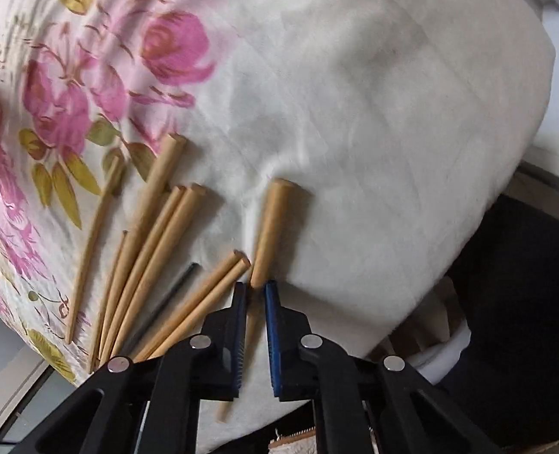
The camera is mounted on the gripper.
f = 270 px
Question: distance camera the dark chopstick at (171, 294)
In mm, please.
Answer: 141

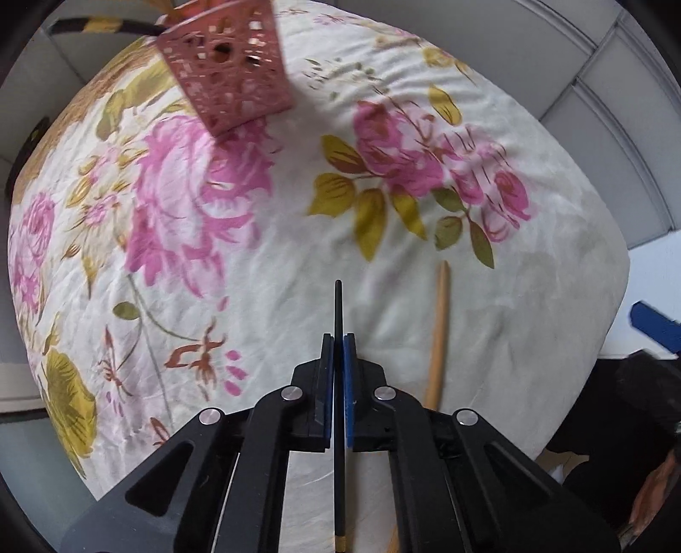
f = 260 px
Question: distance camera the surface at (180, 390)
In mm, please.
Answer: 118

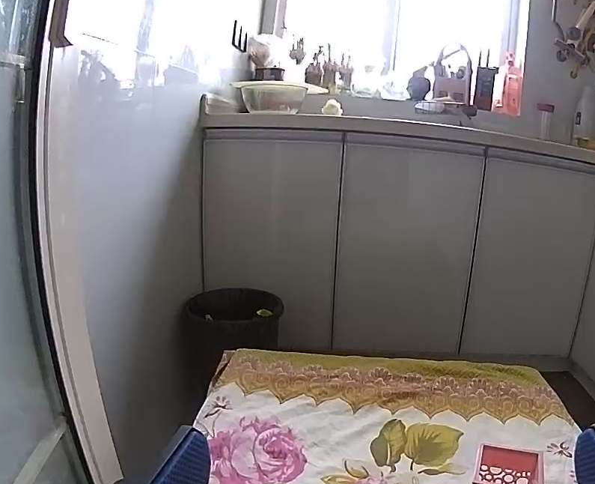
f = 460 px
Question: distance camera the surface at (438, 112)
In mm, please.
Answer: 1610

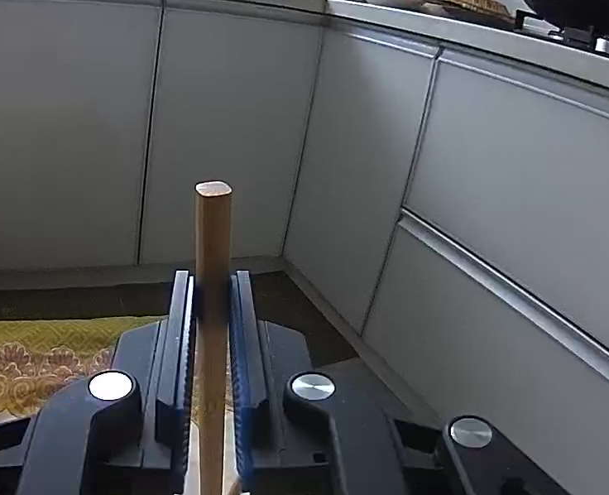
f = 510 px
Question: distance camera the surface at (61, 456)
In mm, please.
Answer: 63

